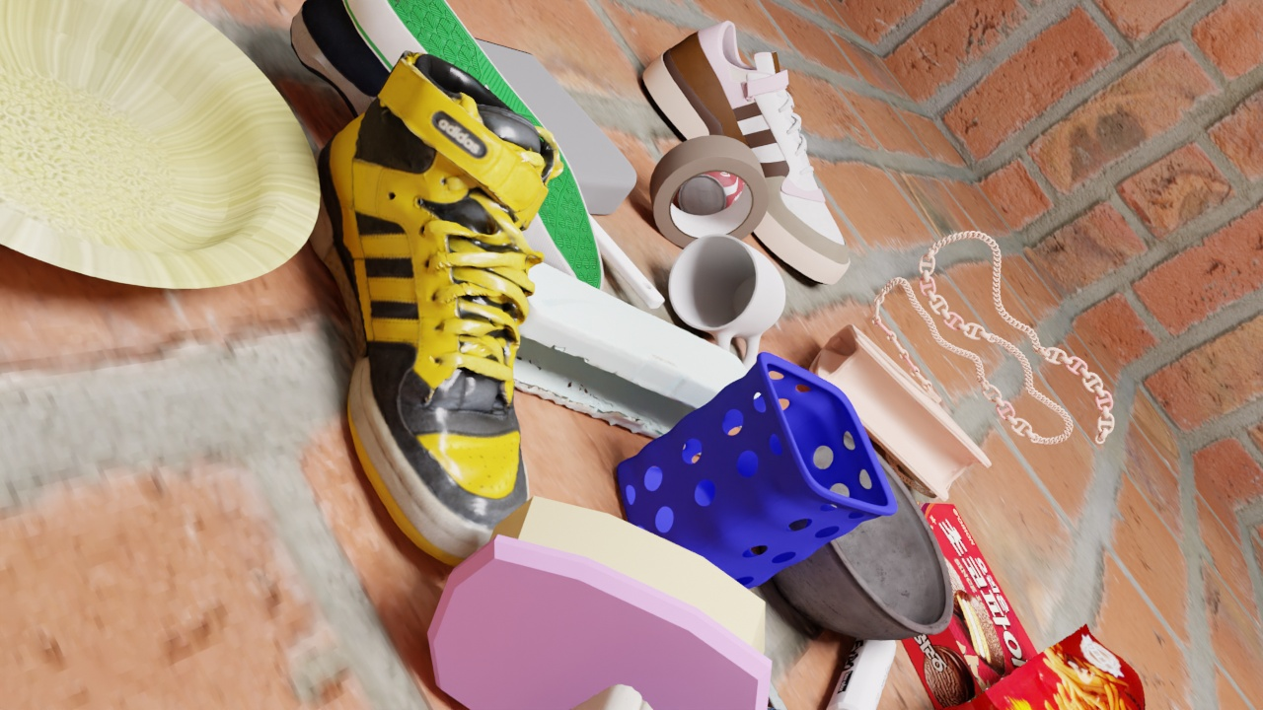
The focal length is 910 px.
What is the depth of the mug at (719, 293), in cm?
68.8
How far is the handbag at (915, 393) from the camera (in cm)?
76.3
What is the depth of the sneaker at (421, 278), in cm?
40.9
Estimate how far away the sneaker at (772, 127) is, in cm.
91.6
